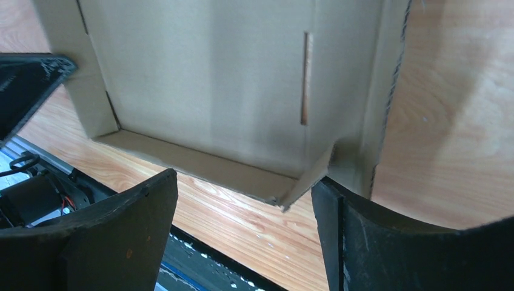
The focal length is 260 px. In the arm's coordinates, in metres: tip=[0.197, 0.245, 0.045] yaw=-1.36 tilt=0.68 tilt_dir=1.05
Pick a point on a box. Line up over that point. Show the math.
Box: pixel (234, 89)
Spot straight below the gripper: (269, 154)
Gap right in the image ≈ -0.025 m
Gap up in the image ≈ 0.040 m
Image right, in the arm's axes = (cos(yaw), sin(yaw)) = (cos(-1.36), sin(-1.36)) = (0.209, -0.978)
Image up, in the arm's axes = (-sin(yaw), cos(yaw)) = (0.978, 0.209)
Move = gap right · image right + gap up · image up = -0.025 · (0.209, -0.978) + 0.040 · (0.978, 0.209) = (0.034, 0.033) m
New position = tip + move = (0.197, 0.245) + (0.034, 0.033) = (0.231, 0.278) m
Length of the move = √(0.034² + 0.033²) = 0.047 m
Lined up before moving (within 0.02 m)? 0.047 ≥ 0.02, so no
